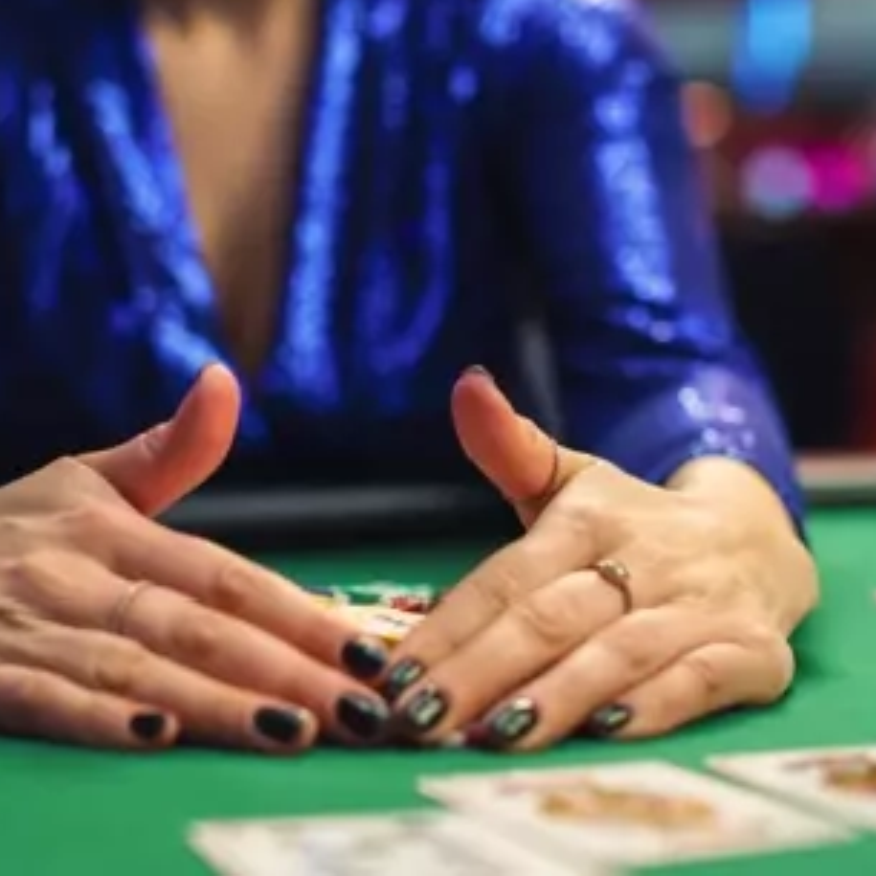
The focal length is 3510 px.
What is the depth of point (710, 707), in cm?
86.6
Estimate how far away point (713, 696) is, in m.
0.866
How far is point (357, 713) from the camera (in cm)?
81.7
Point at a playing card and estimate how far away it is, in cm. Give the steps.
Position in the image: (627, 814)
Opposite edges: (420, 791), (845, 831)
Size in the image = √((845 − 420)² + (831 − 791)²) = 427 px
Real size ≈ 9.3 cm
Depth = focal length × real size ÷ size in the image = 3510 × 9.3 ÷ 427 = 76.4 cm
